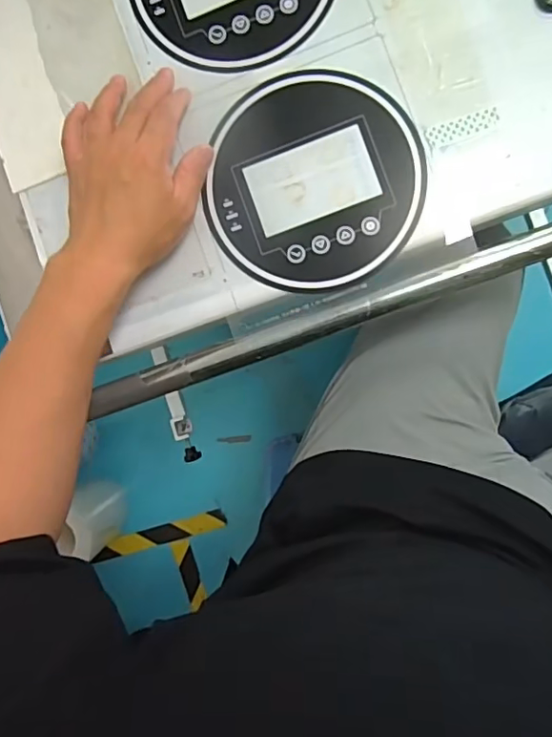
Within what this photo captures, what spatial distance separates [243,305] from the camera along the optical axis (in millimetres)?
423

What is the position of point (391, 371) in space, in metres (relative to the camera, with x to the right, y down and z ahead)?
(0.105, 0.002, 0.502)

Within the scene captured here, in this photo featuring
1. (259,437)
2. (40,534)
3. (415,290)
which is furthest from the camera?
(259,437)

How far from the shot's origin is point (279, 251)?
0.418 m

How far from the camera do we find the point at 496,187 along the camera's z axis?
396 millimetres

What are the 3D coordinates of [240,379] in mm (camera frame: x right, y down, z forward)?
(-71, 20, 1110)

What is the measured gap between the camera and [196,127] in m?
0.420

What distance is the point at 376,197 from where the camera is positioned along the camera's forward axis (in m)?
0.408

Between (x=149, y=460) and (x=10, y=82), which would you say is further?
(x=149, y=460)

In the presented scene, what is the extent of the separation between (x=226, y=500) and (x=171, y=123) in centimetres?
87.5

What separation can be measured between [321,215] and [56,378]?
222mm

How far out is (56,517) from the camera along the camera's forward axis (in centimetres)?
35.9

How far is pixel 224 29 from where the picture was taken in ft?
1.357

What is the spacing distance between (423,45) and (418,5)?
0.105 ft

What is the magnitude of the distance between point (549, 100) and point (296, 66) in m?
0.189

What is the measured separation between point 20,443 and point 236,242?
208mm

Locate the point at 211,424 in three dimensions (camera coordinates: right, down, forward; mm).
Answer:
(-132, 112, 1136)

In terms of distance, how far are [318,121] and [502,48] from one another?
14.6 centimetres

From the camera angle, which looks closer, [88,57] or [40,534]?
[40,534]

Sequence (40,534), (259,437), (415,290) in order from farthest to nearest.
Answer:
(259,437) > (415,290) > (40,534)

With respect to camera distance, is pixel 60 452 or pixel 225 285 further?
pixel 225 285

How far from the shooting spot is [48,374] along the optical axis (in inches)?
13.51

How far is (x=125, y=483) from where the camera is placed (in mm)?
1179
